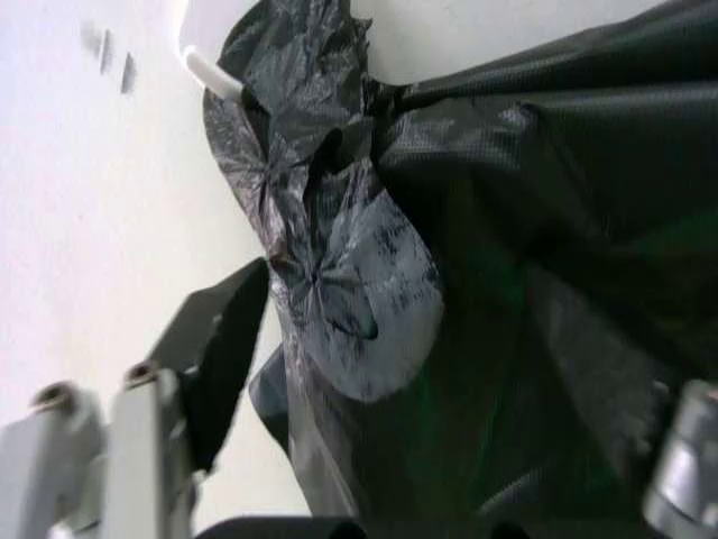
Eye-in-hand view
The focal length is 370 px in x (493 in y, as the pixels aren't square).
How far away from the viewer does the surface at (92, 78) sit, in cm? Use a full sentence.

Relative to the camera, the surface at (92, 78) sits at a depth of 18.7 cm.

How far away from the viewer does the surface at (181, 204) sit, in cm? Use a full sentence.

The surface at (181, 204) lies at roughly 20.1 cm from the camera.

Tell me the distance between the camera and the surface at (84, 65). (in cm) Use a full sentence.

The estimated depth of the surface at (84, 65) from the camera is 18.5 cm.

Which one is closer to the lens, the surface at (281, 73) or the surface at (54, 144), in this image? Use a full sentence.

In the comparison between the surface at (281, 73) and the surface at (54, 144), the closer to the camera is the surface at (281, 73).

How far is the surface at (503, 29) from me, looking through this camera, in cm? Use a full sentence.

Relative to the camera, the surface at (503, 29) sits at a depth of 12.9 cm.

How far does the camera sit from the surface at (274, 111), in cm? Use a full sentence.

The surface at (274, 111) lies at roughly 12.3 cm from the camera.

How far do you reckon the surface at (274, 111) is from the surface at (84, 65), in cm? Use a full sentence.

The actual distance between the surface at (274, 111) and the surface at (84, 65) is close to 13.3 cm.

